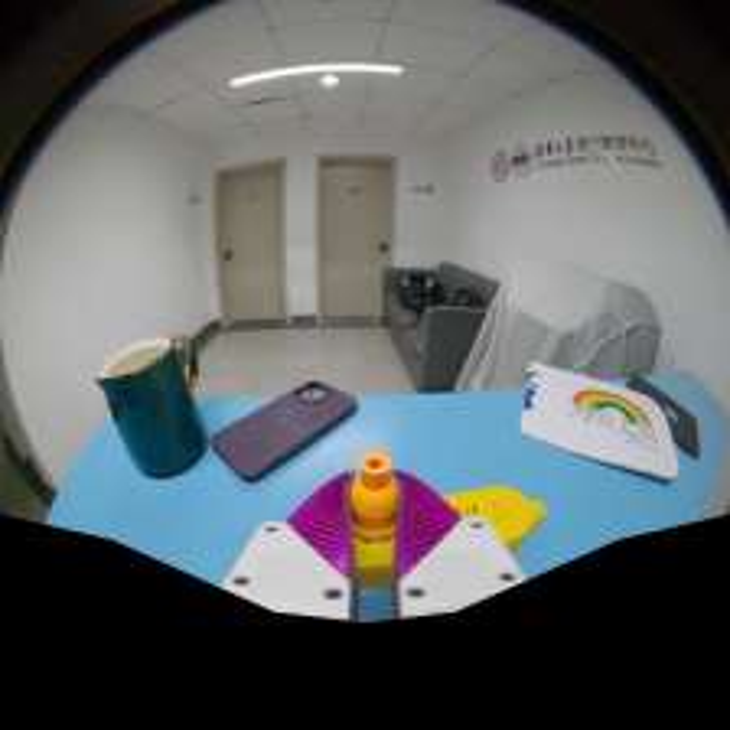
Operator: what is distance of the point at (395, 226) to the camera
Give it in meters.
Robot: 3.079 meters.
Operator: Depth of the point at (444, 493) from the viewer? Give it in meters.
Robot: 0.225 meters.
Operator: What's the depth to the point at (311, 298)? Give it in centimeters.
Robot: 334.8 centimeters.
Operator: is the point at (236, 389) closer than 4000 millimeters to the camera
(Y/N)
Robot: Y.
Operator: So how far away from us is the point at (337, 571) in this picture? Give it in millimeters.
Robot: 70 millimeters.
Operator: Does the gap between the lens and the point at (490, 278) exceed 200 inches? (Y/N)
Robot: N.
